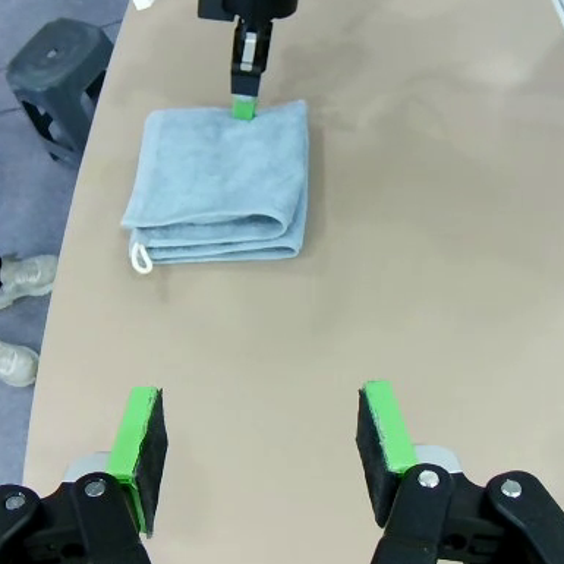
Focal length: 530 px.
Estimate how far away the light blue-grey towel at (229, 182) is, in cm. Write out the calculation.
Actual size: about 17.7 cm
Edge pixels: (133, 187), (306, 179)
Apparent size = sqrt((306 - 133)^2 + (187 - 179)^2) = 173 px
Depth = focal length * actual size / apparent size = 530 * 17.7 / 173 = 54.2 cm
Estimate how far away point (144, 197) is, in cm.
53.0
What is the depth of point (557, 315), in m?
0.43
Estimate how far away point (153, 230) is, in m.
0.52
